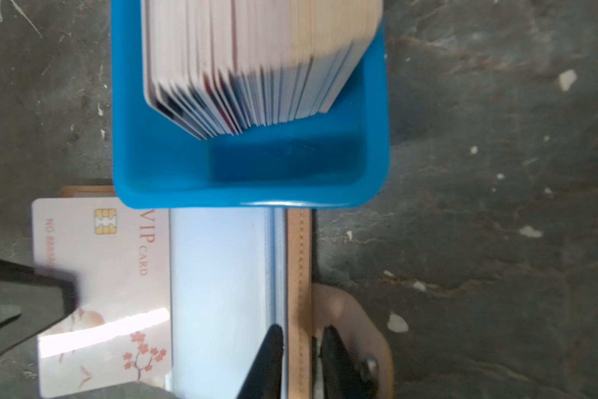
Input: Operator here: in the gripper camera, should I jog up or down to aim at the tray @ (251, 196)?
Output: up
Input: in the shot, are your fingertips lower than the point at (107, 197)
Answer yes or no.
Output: yes
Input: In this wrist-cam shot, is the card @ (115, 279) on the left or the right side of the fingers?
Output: left
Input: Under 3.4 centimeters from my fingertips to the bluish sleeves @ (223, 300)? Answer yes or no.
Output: no
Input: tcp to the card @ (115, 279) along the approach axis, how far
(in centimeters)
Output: approx. 2.9 centimeters
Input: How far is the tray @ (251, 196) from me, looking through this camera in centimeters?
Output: approx. 7.6 centimeters
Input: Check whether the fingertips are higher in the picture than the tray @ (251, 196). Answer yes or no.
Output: no
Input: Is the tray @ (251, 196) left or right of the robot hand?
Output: left
